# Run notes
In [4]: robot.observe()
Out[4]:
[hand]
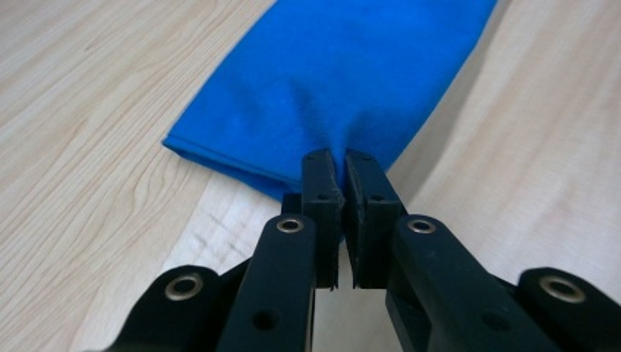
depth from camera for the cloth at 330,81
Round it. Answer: 16 centimetres
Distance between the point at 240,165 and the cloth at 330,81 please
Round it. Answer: 6 centimetres
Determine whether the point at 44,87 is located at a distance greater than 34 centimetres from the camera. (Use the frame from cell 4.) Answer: No
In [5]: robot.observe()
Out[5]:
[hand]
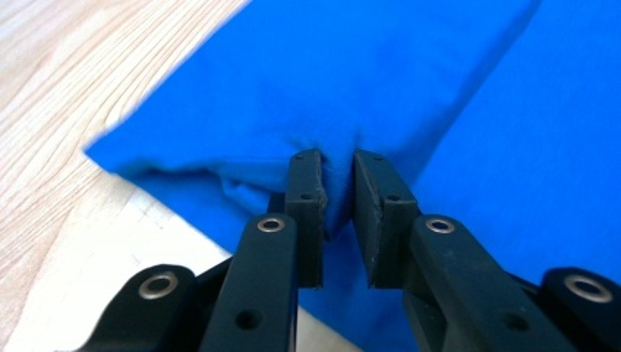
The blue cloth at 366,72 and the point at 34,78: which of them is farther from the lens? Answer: The point at 34,78
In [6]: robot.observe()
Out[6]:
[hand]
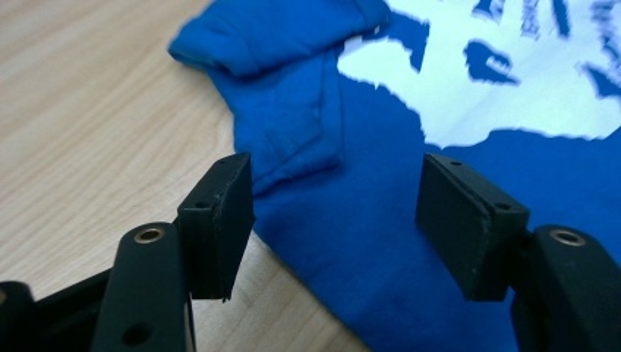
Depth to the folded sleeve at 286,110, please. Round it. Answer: 13 centimetres
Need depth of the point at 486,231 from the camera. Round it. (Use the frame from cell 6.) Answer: 7 centimetres
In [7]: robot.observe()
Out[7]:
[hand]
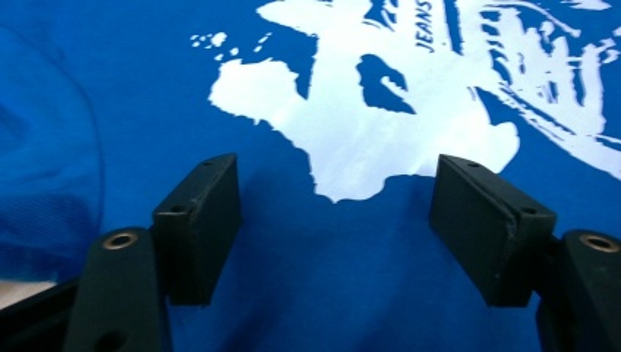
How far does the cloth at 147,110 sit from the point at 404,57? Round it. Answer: 11 centimetres
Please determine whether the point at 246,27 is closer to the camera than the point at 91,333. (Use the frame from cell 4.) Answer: No
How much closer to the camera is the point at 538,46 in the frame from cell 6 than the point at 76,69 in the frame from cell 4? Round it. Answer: 8 centimetres
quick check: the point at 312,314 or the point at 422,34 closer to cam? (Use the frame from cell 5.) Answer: The point at 312,314
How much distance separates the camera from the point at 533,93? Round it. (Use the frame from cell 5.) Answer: 13 centimetres
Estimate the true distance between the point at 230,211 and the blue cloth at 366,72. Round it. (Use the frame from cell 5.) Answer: 9 centimetres
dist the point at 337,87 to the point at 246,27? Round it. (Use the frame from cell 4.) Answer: 9 centimetres
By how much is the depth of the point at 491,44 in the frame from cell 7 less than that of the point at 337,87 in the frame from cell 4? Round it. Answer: 3 centimetres
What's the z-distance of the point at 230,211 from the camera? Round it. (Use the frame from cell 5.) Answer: 12 centimetres
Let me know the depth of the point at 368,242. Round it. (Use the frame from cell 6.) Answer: 10 centimetres
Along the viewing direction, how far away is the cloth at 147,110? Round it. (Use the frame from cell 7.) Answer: 12 centimetres
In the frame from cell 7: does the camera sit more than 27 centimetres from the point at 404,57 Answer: No
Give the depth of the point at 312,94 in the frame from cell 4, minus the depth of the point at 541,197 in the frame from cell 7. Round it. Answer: 5 centimetres
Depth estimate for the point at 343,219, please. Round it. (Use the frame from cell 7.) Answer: 11 centimetres
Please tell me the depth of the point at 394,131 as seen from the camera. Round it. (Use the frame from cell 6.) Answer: 12 centimetres
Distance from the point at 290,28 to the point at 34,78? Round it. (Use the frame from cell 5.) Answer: 15 centimetres
